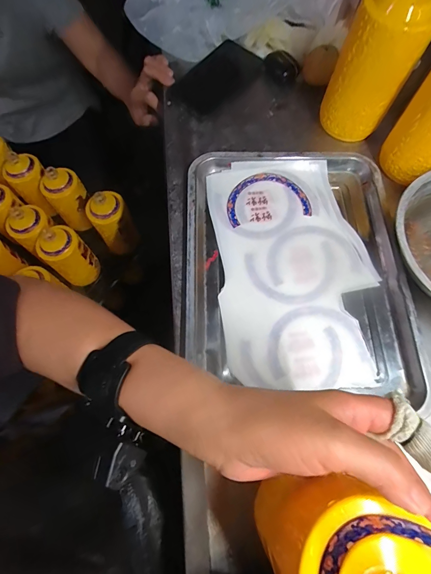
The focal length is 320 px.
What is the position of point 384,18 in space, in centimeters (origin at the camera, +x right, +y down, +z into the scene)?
(18.3, -29.2, 34.5)

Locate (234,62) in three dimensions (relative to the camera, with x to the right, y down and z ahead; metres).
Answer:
(0.031, -0.369, 0.523)

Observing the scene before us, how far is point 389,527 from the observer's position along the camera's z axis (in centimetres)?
16.6

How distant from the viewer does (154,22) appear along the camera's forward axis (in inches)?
20.56

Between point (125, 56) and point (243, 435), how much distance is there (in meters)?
0.978

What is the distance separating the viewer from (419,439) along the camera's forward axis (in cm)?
20.2

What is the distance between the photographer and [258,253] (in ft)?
1.326

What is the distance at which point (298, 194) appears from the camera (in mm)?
433

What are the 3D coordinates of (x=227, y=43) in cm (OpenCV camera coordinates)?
(2.0, -40.8, 53.2)

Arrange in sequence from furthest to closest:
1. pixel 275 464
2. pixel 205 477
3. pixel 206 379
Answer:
pixel 205 477, pixel 206 379, pixel 275 464

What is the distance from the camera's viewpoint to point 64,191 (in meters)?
0.725

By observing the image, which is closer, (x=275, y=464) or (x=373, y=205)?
(x=275, y=464)

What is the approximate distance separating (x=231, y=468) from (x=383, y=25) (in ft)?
1.500

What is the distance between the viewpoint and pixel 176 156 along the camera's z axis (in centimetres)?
44.9

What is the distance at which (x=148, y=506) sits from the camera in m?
0.337

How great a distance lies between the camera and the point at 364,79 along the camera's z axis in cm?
38.8

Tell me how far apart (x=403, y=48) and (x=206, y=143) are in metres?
0.258

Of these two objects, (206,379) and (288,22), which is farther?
(288,22)

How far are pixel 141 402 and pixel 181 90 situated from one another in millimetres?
467

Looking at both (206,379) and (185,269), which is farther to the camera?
(185,269)

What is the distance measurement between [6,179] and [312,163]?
69.5 centimetres

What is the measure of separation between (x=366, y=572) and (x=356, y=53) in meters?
0.473

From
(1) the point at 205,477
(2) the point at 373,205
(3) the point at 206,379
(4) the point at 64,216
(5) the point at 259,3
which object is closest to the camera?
(3) the point at 206,379
